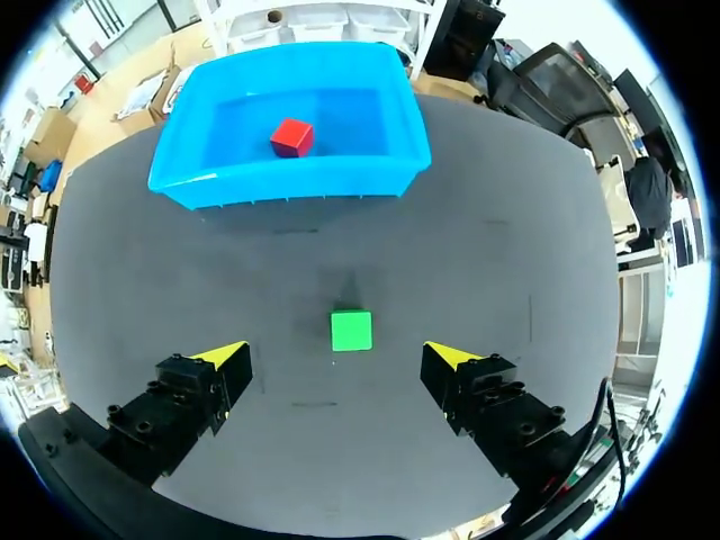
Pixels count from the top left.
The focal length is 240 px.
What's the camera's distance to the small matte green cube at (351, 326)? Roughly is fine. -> 172 mm or so.
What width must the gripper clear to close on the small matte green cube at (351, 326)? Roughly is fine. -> About 30 mm.
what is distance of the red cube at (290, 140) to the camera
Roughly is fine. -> The depth is 187 mm.
